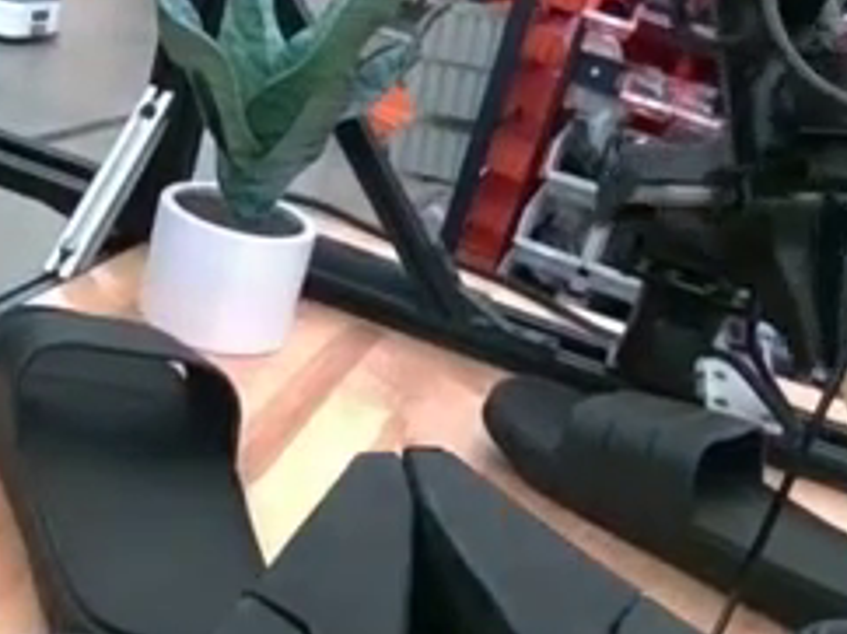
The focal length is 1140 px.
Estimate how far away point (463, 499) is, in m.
0.09
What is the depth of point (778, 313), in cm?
51.3
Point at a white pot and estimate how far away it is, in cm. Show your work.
Position in the image: (225, 278)
Opposite edges: (149, 251), (298, 292)
Span in pixels = √((298 − 149)² + (292 − 251)²) = 155 px
Physical span ≈ 8.9 cm
Depth = focal length × physical span ÷ span in pixels = 1140 × 8.9 ÷ 155 = 65.5 cm
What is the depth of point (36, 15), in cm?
386.1
